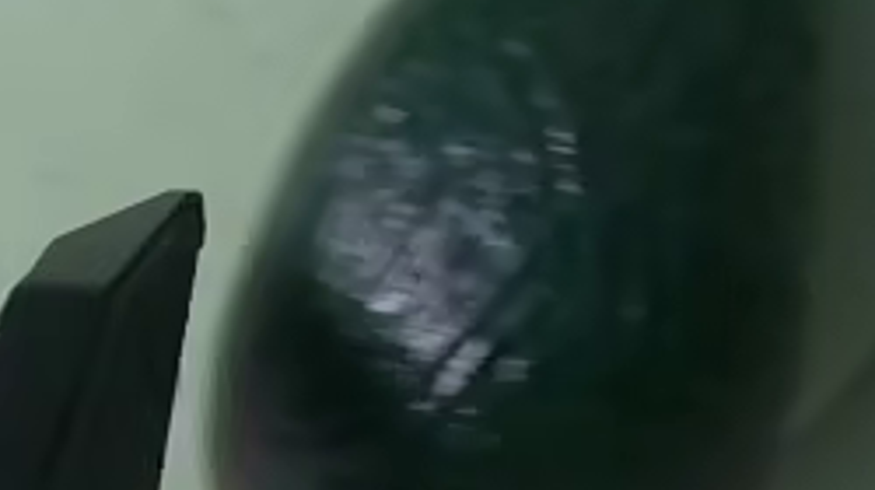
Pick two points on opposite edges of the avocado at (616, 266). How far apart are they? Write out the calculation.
Real span ≈ 4.8 cm
Edge pixels: (302, 137), (807, 344)
Span in the image = √((807 − 302)² + (344 − 137)²) = 546 px
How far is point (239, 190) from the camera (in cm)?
18.5
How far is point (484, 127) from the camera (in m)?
0.111
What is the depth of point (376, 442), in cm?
11.0
